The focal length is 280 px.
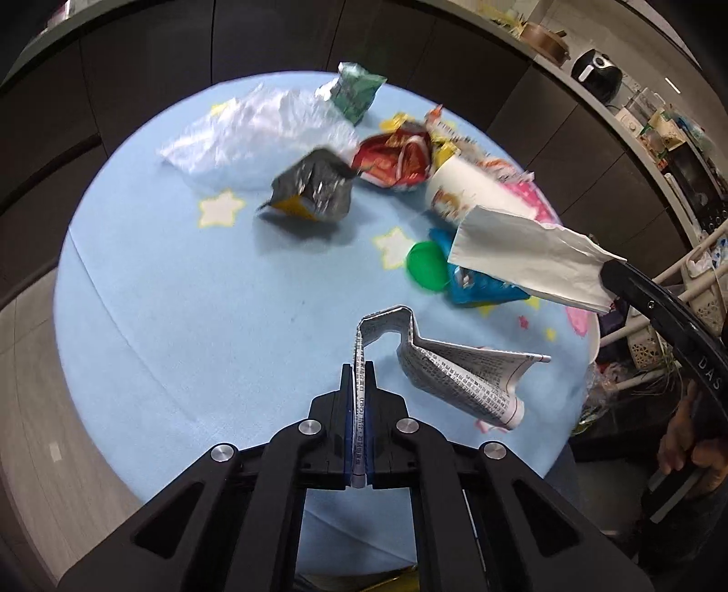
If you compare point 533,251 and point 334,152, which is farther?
point 334,152

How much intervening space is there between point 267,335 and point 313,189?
92 mm

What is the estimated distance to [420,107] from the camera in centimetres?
33.2

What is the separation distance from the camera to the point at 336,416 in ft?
0.283

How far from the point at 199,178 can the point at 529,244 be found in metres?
0.245

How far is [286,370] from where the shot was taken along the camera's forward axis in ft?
0.489

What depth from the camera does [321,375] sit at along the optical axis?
0.153m

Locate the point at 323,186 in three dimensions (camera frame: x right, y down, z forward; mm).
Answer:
(-21, -74, 160)

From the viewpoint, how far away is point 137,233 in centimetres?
15.5

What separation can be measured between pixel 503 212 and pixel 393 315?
0.088 metres

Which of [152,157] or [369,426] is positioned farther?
[152,157]

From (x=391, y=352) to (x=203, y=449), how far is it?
0.407ft

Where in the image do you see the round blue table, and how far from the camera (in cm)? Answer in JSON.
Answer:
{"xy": [182, 319], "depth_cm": 14.3}

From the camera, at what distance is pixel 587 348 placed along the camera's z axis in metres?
0.221

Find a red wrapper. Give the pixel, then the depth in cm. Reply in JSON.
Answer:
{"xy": [396, 157], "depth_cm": 23.7}

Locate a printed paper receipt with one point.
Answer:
(460, 374)

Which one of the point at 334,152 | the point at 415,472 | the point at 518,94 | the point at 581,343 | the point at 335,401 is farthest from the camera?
the point at 518,94

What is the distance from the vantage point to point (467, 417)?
0.531 ft

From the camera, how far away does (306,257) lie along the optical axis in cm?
18.2

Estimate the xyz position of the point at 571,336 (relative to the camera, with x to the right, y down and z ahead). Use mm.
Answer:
(215, 31, 219)

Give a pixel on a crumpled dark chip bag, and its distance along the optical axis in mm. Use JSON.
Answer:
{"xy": [314, 189], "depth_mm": 159}

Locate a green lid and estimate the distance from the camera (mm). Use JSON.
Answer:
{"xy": [426, 271], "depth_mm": 196}
